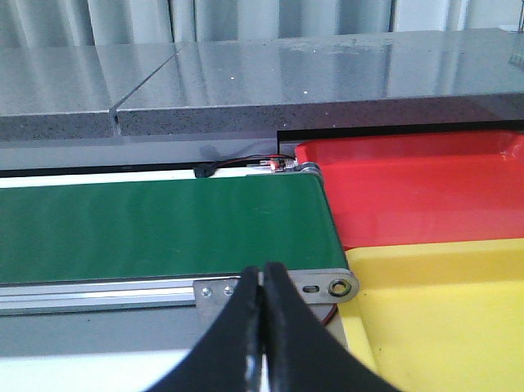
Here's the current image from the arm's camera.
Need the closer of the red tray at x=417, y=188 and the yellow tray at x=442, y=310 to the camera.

yellow tray

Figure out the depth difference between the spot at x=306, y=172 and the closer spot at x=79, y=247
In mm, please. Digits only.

97

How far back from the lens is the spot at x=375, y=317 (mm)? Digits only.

327

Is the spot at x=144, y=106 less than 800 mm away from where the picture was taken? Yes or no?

Yes

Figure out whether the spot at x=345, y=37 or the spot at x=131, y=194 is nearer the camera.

spot at x=131, y=194

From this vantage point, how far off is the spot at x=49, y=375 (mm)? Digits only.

298

